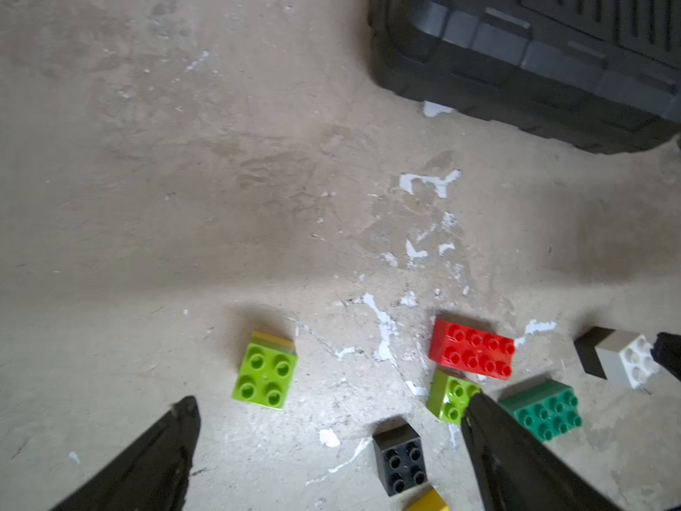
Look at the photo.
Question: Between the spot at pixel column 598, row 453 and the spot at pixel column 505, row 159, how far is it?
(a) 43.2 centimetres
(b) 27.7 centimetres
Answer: b

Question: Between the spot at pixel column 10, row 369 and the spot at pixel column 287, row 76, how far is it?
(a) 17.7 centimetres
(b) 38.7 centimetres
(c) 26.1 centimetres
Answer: c

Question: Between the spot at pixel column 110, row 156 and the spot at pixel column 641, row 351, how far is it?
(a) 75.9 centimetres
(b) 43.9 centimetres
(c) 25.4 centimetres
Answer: b

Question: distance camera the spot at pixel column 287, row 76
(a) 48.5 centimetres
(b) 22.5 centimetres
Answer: b

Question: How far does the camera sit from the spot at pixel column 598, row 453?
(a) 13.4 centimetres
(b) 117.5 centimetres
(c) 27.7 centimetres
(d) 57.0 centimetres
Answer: c

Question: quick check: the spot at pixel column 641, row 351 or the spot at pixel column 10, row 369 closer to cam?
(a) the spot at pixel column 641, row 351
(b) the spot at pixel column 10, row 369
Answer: b

